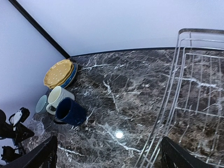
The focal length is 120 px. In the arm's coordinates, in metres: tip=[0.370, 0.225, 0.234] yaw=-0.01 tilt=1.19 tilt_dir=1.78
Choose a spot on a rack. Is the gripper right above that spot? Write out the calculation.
Rack: pixel (196, 98)
Where the gripper would land: (154, 156)
Gap right in the image ≈ 0.147 m
Gap up in the image ≈ 0.121 m
Image right, in the arm's axes = (cos(yaw), sin(yaw)) = (cos(-0.01), sin(-0.01)) = (1.000, -0.010)
Image up, in the arm's axes = (-sin(yaw), cos(yaw)) = (0.010, 1.000)
Move = gap right × image right + gap up × image up = 0.147 × (1.000, -0.010) + 0.121 × (0.010, 1.000) = (0.148, 0.120) m
Target = tip + move = (0.370, 0.225) + (0.148, 0.120) = (0.518, 0.345) m
Length of the move = √(0.148² + 0.120²) = 0.191 m
Lined up (within 0.02 m)? 0.191 ≥ 0.02, so no
